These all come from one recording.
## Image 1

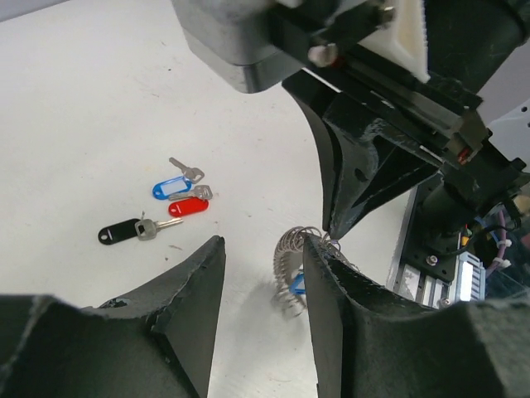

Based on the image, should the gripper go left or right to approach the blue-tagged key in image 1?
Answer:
left
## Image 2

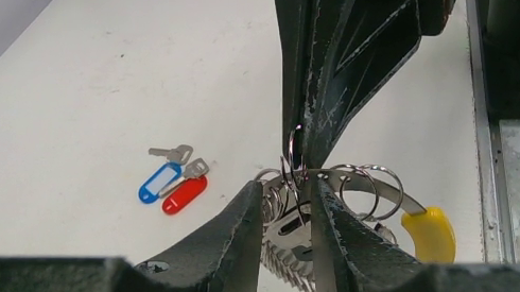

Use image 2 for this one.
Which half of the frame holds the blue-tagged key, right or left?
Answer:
left
